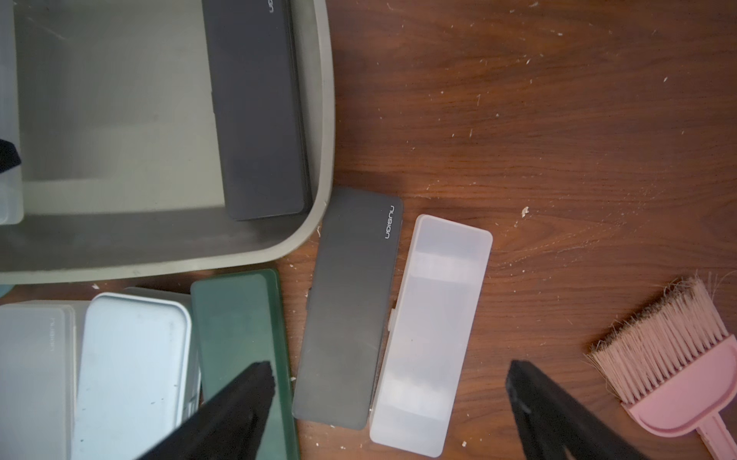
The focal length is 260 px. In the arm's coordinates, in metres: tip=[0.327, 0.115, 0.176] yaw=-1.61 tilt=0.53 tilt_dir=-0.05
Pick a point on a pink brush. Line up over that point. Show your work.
Pink brush: at (670, 358)
Going straight down, the gripper lands at: (378, 302)
Gap right in the picture ≈ 0.280 m
Gap up in the picture ≈ -0.053 m
Picture right, in the arm's axes = (cos(yaw), sin(yaw)) = (cos(-1.61), sin(-1.61)) = (-0.039, -0.999)
Picture up, in the arm's axes = (-sin(yaw), cos(yaw)) = (0.999, -0.039)
Move = gap right × picture right + gap up × picture up = 0.280 × (-0.039, -0.999) + (-0.053) × (0.999, -0.039) = (-0.064, -0.278) m
New position = tip + move = (0.327, 0.115) + (-0.064, -0.278) = (0.263, -0.163) m
Distance to move = √((-0.064)² + (-0.278)²) = 0.285 m
Lined up before the move (within 0.02 m)? 0.285 ≥ 0.02, so no
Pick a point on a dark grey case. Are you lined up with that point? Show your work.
Dark grey case: at (351, 311)
Going straight down, the gripper lands at: (378, 302)
Gap right in the picture ≈ -0.024 m
Gap up in the picture ≈ -0.008 m
Picture right, in the arm's axes = (cos(yaw), sin(yaw)) = (cos(-1.61), sin(-1.61)) = (-0.039, -0.999)
Picture up, in the arm's axes = (-sin(yaw), cos(yaw)) = (0.999, -0.039)
Move = gap right × picture right + gap up × picture up = -0.024 × (-0.039, -0.999) + (-0.008) × (0.999, -0.039) = (-0.007, 0.024) m
New position = tip + move = (0.327, 0.115) + (-0.007, 0.024) = (0.320, 0.139) m
Distance to move = √((-0.007)² + 0.024²) = 0.025 m
Lined up (within 0.02 m)? 0.025 ≥ 0.02, so no
